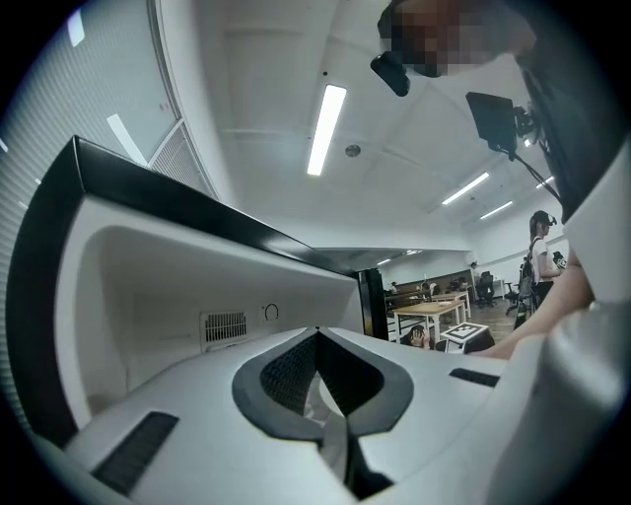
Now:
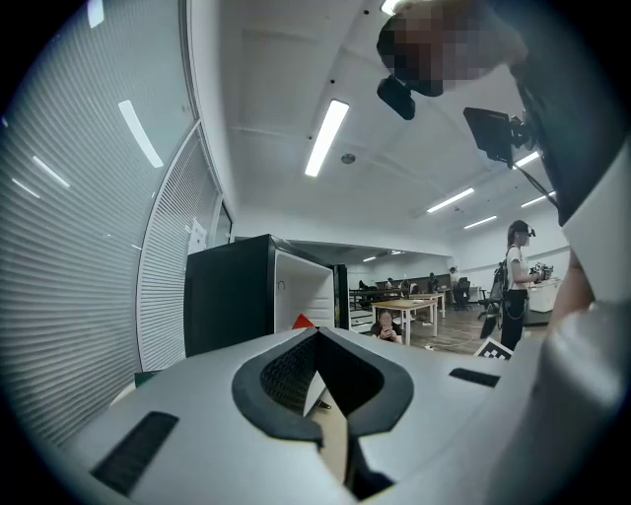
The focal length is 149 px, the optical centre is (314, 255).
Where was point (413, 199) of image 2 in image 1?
[425, 192]
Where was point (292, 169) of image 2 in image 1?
[294, 170]
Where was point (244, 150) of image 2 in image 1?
[241, 155]
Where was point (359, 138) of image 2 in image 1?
[361, 131]
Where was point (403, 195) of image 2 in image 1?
[414, 189]
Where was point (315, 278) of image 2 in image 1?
[326, 295]
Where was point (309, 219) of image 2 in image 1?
[316, 223]
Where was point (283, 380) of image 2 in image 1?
on the gripper
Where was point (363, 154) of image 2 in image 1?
[367, 147]
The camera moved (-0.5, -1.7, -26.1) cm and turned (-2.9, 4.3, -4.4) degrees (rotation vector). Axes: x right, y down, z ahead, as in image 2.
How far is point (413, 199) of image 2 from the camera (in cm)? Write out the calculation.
Same point in image 1: (425, 192)
Lens distortion: too large to triangulate
Depth ≈ 350.9 cm
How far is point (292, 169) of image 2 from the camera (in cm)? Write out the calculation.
Same point in image 1: (294, 170)
Lens distortion: too large to triangulate
Depth ≈ 265.0 cm
